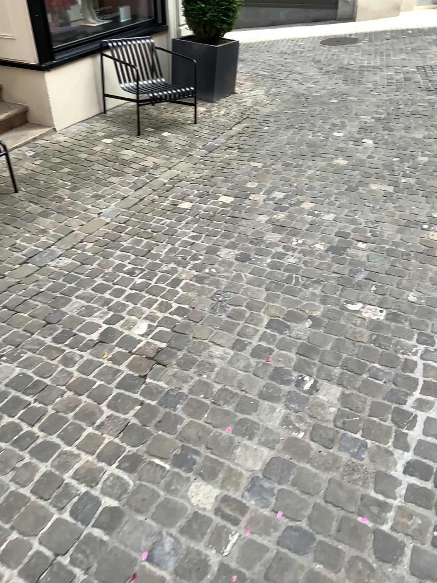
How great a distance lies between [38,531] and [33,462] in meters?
0.27

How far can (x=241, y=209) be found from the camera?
3436 millimetres

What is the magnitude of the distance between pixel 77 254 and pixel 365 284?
5.58 ft

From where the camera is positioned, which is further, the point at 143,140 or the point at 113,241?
the point at 143,140

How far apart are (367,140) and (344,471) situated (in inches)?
147

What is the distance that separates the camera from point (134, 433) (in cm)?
183

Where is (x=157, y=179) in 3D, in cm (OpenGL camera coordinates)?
(-50, 91, -393)

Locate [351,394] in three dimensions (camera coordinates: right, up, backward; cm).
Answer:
(53, -41, -195)

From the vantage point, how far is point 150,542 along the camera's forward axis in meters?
1.47

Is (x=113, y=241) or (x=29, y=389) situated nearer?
(x=29, y=389)

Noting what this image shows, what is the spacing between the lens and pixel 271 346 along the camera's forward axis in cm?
221

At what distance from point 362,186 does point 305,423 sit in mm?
2385

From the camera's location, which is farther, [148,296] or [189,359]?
[148,296]

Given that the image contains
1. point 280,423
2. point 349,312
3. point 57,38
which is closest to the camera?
point 280,423

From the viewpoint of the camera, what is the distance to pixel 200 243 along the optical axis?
305 cm

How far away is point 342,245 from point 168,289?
1100 mm

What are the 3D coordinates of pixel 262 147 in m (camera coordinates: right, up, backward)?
(0.41, 1.36, -4.56)

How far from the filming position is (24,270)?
282cm

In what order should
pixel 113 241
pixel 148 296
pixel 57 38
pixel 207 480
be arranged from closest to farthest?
pixel 207 480
pixel 148 296
pixel 113 241
pixel 57 38

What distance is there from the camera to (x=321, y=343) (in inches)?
87.0

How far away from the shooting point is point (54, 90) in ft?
14.8

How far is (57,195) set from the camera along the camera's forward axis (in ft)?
11.9

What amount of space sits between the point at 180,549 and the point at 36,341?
1.23 m
